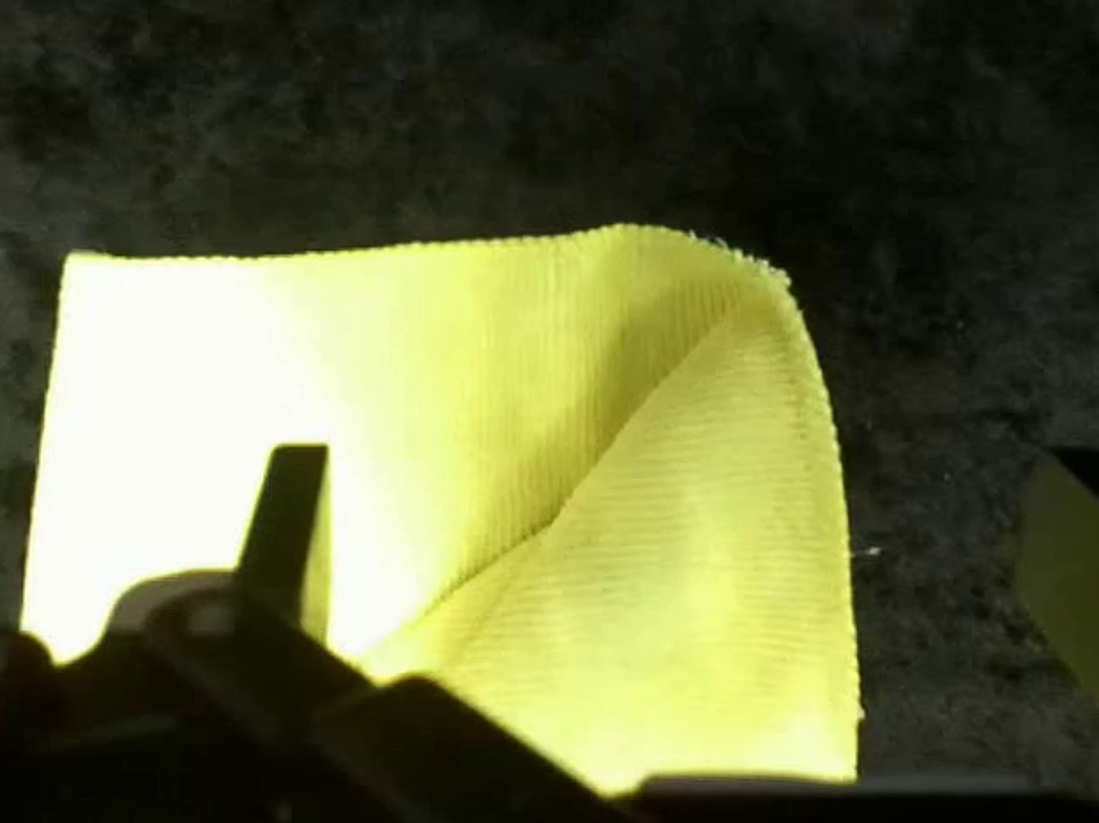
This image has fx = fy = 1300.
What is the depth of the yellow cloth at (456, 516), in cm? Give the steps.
Actual span: about 14.4 cm
Edges: (32, 538), (842, 497)
Apparent span = sqrt((842 - 32)^2 + (538 - 497)^2) = 811 px
Depth = focal length * actual span / apparent span = 1300 * 14.4 / 811 = 23.1 cm
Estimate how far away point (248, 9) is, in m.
0.23
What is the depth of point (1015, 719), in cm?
25.7
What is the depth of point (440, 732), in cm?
9.2
